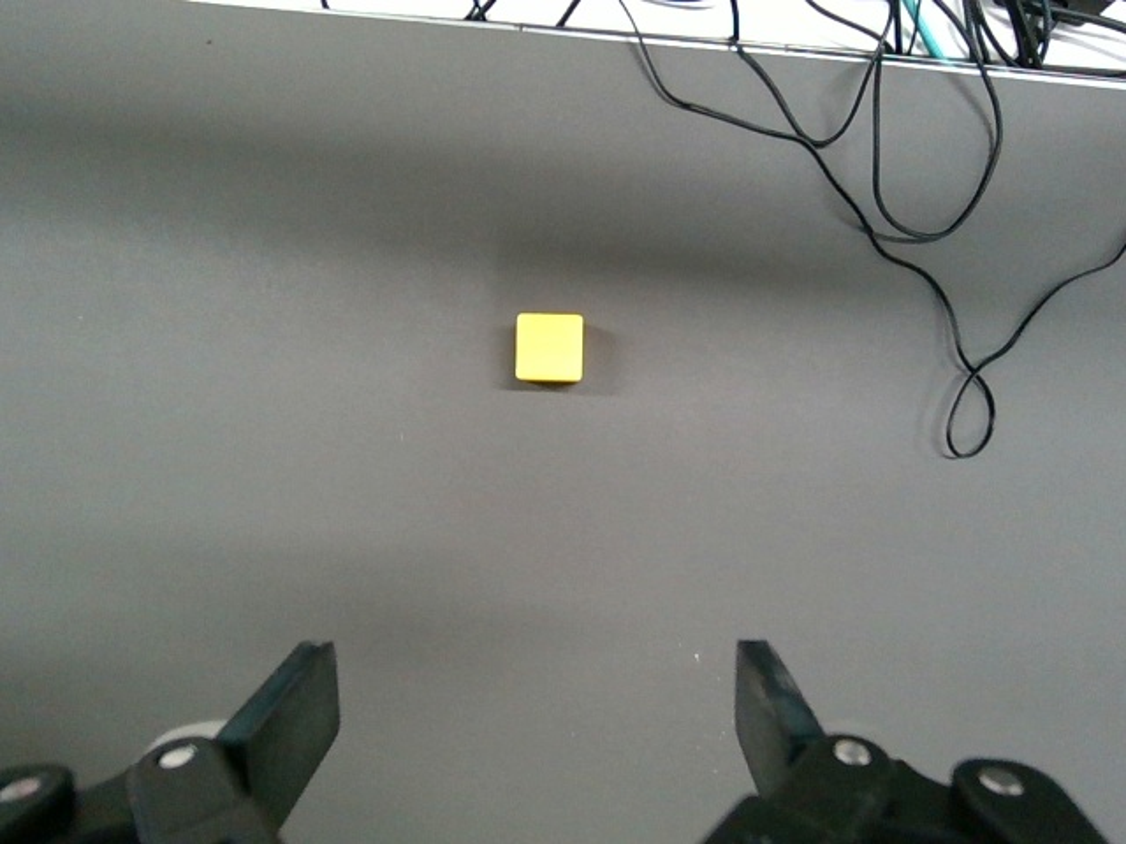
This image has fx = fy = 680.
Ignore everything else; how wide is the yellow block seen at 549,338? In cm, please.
Approx. 5.0 centimetres.
